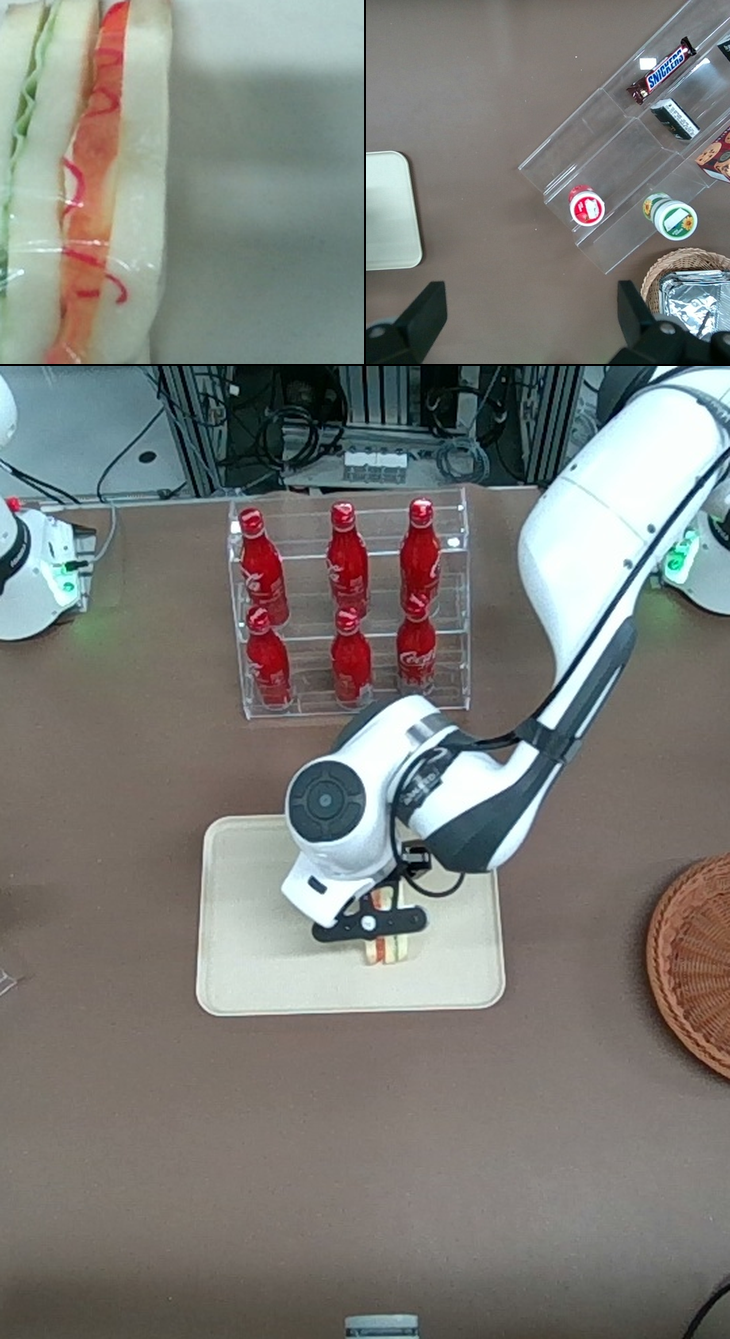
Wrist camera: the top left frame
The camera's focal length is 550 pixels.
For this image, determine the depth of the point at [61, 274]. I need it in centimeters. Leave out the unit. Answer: 11.4
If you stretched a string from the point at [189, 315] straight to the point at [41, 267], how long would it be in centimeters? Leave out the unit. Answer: 9.8
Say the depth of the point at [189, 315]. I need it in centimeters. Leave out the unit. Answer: 20.2
